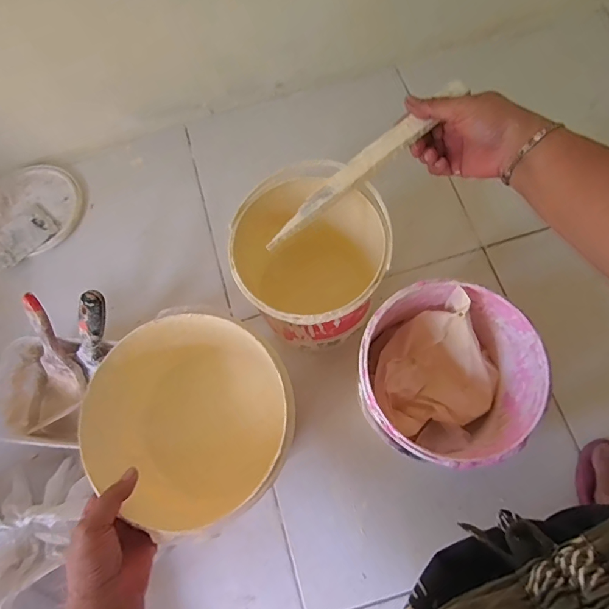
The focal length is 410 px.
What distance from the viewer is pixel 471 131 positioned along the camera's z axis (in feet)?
1.264

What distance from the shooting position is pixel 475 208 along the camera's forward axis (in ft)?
2.087

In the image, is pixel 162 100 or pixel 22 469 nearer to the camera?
pixel 22 469

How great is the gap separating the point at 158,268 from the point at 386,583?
546 millimetres

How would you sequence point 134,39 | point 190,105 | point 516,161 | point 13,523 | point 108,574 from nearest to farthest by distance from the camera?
1. point 108,574
2. point 516,161
3. point 13,523
4. point 134,39
5. point 190,105

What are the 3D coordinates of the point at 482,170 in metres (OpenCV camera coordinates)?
(0.177, -0.133, 0.408)

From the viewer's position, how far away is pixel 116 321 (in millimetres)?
626

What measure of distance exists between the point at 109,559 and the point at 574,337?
0.611 meters

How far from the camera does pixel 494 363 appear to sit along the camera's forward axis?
51.1 cm

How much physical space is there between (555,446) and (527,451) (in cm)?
3.4

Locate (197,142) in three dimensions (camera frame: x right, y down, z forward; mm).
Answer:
(-187, -283, 717)

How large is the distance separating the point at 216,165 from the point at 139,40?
20.9 centimetres

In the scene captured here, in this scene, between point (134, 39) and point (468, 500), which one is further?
point (134, 39)

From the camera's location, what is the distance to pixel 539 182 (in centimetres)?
35.8

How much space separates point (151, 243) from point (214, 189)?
5.45 inches

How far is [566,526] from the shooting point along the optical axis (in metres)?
0.318

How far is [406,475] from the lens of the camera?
533mm

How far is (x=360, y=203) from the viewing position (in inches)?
18.69

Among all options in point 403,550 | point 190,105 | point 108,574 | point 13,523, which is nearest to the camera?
point 108,574

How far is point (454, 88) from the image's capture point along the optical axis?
40.8 cm

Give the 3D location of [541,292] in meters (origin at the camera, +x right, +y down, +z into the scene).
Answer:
(0.340, -0.018, 0.588)

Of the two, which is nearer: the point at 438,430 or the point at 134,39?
the point at 438,430

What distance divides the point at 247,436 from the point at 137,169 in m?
0.487
